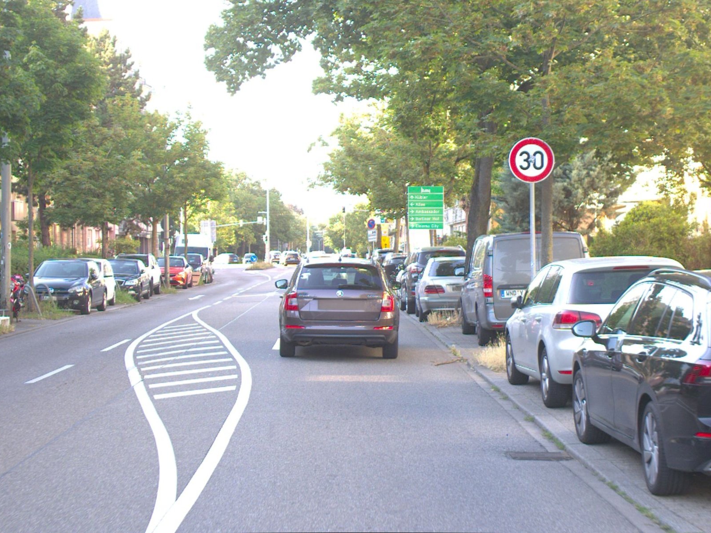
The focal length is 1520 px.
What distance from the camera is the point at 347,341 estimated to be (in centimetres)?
2093

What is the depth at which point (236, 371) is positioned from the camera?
19248mm

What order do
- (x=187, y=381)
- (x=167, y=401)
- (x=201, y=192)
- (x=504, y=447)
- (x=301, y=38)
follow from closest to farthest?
1. (x=504, y=447)
2. (x=167, y=401)
3. (x=187, y=381)
4. (x=301, y=38)
5. (x=201, y=192)

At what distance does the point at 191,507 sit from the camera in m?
9.30

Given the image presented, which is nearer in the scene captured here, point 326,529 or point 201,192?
point 326,529

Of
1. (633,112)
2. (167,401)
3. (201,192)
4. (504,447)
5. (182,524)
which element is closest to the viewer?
(182,524)

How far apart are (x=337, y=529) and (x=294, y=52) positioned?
914 inches

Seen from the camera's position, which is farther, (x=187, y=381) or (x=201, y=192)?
(x=201, y=192)

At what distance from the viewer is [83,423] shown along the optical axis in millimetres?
13318

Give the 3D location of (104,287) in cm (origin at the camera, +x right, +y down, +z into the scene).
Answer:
(-664, 54, 4029)

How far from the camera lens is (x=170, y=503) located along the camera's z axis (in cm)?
932

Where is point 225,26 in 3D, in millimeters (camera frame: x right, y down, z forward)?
(-2643, -4847, 30930)

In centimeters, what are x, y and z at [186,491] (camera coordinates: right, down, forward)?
(-108, 143, 976)

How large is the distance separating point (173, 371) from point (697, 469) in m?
10.5

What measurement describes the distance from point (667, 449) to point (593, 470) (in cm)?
165

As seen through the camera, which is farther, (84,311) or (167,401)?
(84,311)

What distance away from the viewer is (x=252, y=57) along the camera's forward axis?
29306 millimetres

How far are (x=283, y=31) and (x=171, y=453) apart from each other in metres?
18.5

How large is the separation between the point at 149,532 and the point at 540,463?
14.2ft

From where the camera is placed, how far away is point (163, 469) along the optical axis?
10.8m

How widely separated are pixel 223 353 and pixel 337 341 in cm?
236

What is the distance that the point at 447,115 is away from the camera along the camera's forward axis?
36467 millimetres

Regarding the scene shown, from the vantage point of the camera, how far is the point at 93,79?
1458 inches
